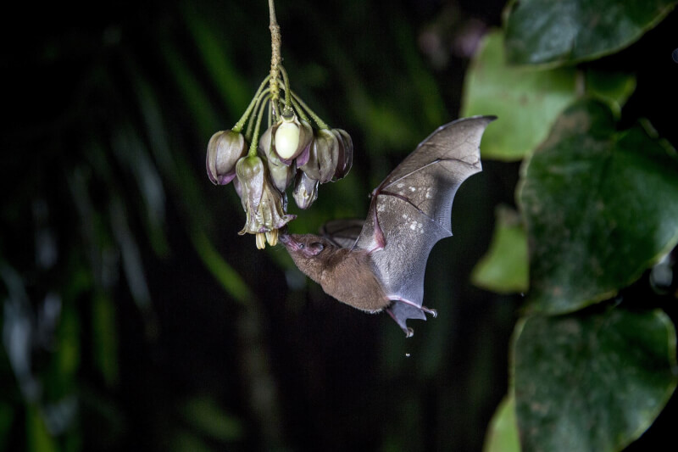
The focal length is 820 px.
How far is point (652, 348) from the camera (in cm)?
63.6
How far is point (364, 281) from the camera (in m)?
0.50
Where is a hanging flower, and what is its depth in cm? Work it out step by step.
Position in the image: (260, 198)
Edge pixels: (247, 157), (270, 231)
Size in the image = sqrt((270 - 247)^2 + (231 - 157)^2) = 77 px
Actual size: about 4.2 cm
Depth = focal length * actual size / size in the image = 820 * 4.2 / 77 = 44.7 cm
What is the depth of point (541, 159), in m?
0.64
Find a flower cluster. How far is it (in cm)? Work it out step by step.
Position in the image: (277, 160)
Edge pixels: (240, 233), (313, 113)
Size in the image = sqrt((313 - 240)^2 + (233 - 113)^2) = 140 px
Actual size: about 7.7 cm
Depth = focal length * actual size / size in the image = 820 * 7.7 / 140 = 45.1 cm
